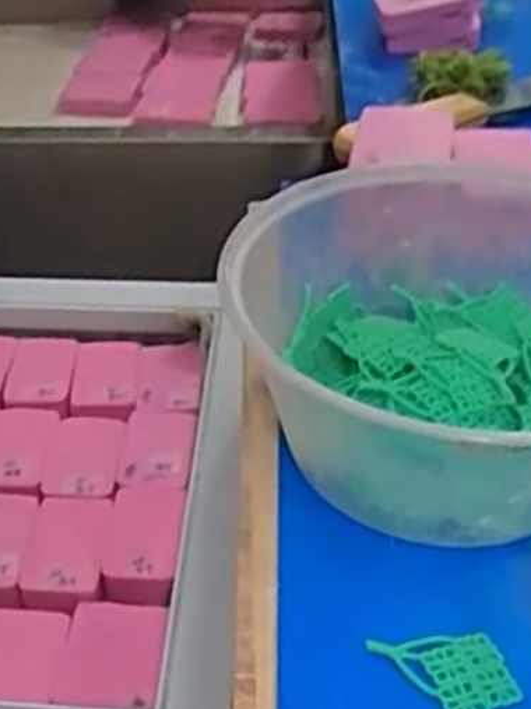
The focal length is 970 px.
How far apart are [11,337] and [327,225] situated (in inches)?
15.38

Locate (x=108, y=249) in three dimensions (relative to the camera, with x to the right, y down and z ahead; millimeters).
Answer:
(-146, -97, 897)

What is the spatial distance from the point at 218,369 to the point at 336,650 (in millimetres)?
368

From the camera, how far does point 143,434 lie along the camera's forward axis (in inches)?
25.31

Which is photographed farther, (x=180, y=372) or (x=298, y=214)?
(x=180, y=372)

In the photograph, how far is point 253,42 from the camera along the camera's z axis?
3.597 feet

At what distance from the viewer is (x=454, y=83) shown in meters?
0.634

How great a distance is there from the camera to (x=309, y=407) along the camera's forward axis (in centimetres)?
30.5

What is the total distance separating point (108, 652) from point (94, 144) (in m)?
0.447

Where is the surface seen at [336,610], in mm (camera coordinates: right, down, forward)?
(23, 85, 323)

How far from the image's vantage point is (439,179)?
421 millimetres

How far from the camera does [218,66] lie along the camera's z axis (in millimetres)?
994

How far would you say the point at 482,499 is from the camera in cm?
31.9

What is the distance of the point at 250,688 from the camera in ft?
0.994

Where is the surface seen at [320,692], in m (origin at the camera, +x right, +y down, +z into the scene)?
(0.017, 0.106, 0.301)

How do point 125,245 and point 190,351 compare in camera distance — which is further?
point 125,245

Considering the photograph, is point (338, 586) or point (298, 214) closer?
point (338, 586)

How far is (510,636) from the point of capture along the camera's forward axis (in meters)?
0.319

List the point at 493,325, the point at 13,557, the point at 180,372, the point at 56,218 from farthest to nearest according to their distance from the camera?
the point at 56,218
the point at 180,372
the point at 13,557
the point at 493,325

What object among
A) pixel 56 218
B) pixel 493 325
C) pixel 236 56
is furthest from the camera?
pixel 236 56

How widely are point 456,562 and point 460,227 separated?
0.156 m

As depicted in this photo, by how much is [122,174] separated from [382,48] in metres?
0.234

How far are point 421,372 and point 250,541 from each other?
9.1 cm
